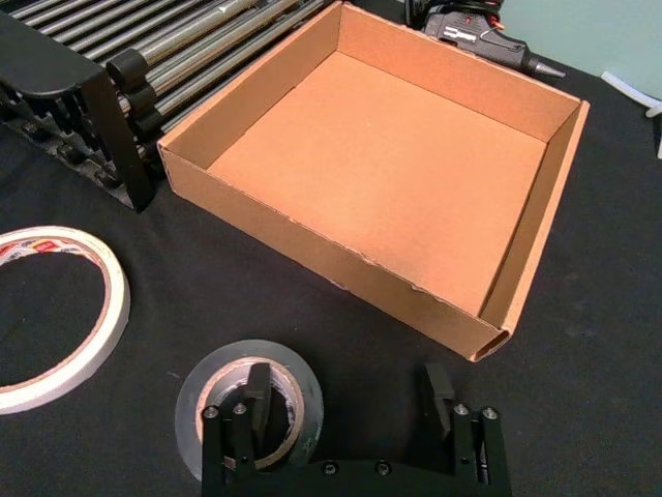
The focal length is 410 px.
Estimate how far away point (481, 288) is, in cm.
23.3
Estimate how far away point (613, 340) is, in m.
0.224
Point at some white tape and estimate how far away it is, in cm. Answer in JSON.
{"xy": [63, 311], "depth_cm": 20.0}
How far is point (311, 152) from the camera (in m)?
0.275
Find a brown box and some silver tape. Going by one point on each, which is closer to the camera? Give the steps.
Brown box: at (379, 167), depth ≈ 27.5 cm
Silver tape: at (305, 375), depth ≈ 18.2 cm
Depths: 18.2 < 27.5
Answer: silver tape
